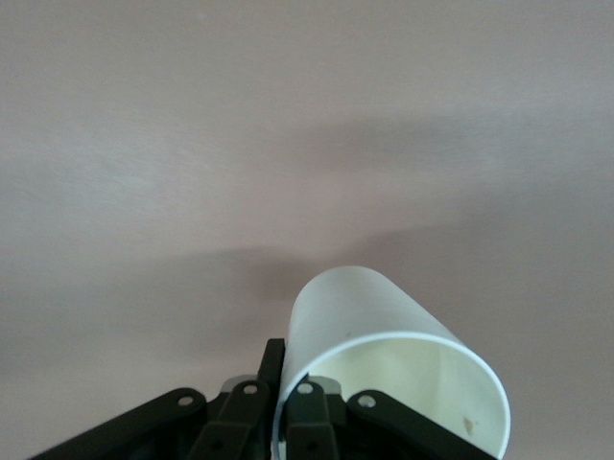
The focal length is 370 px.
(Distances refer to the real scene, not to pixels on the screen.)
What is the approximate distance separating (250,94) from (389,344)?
17.1cm

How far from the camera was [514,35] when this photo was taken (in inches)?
9.45

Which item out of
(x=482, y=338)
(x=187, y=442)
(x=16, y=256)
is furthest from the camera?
(x=482, y=338)

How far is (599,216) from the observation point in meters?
0.267

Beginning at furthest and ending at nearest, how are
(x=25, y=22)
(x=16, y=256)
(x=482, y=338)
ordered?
(x=482, y=338) > (x=16, y=256) > (x=25, y=22)

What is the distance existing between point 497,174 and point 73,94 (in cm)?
28.2

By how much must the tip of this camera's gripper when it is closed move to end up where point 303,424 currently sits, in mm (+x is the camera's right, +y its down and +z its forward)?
(9, -13, -68)

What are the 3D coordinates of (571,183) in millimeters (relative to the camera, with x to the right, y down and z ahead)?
(185, -36, 261)

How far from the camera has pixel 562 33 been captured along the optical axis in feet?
0.794

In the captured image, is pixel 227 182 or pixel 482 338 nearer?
pixel 227 182

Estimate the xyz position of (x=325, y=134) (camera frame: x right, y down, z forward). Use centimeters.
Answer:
(1.0, -6.5, 24.3)

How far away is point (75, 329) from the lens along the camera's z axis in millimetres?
256

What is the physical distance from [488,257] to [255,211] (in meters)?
0.169

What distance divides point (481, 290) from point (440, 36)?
177mm

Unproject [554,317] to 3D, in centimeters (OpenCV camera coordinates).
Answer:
(18.5, 6.3, 27.9)

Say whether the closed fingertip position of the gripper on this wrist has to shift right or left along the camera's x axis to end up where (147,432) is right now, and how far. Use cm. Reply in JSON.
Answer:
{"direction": "left", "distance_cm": 3.3}

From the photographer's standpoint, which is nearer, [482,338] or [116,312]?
[116,312]

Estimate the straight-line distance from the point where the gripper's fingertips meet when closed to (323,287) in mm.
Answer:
42

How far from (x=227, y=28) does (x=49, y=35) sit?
4.19 inches

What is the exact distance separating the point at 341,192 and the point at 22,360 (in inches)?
9.88

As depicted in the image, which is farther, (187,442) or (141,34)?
(141,34)

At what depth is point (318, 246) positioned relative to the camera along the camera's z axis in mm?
257

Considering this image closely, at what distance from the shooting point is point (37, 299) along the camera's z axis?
251 mm

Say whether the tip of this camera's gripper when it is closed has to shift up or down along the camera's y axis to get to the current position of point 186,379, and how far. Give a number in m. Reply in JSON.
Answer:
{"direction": "down", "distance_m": 0.044}

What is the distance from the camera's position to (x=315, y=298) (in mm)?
165

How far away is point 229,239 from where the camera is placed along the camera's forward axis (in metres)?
0.252

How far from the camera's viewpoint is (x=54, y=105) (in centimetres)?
22.9
